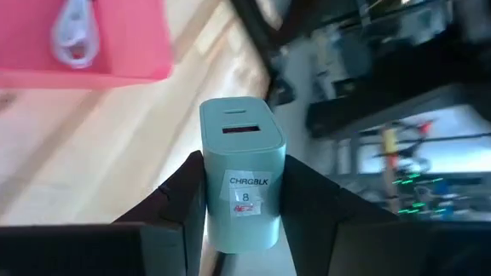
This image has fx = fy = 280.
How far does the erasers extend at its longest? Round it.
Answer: I can't tell, because I don't see any erasers.
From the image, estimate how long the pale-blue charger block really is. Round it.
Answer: About 6 centimeters.
